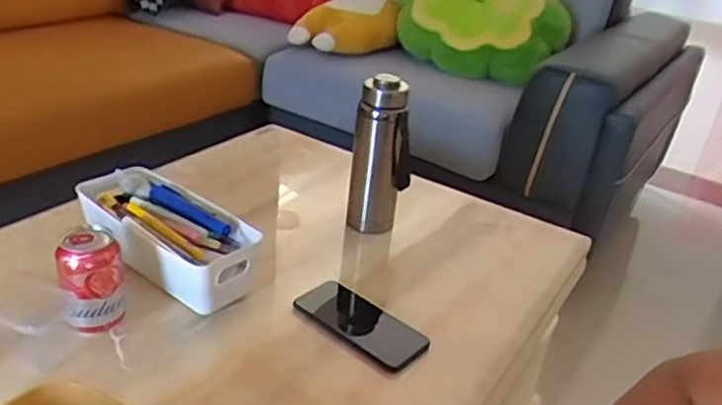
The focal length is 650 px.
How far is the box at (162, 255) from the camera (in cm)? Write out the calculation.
Endpoints: (78, 183), (250, 290)
Real size ≈ 25.1 cm
Size in the image = √((250 − 78)² + (290 − 183)²) = 203 px
Depth = focal length × real size / size in the image = 650 × 25.1 / 203 = 80.4 cm
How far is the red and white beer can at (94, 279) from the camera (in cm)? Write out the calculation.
Endpoints: (83, 226), (100, 332)
Real size ≈ 11.5 cm
Size in the image = √((100 − 83)² + (332 − 226)²) = 107 px
Depth = focal length × real size / size in the image = 650 × 11.5 / 107 = 69.9 cm
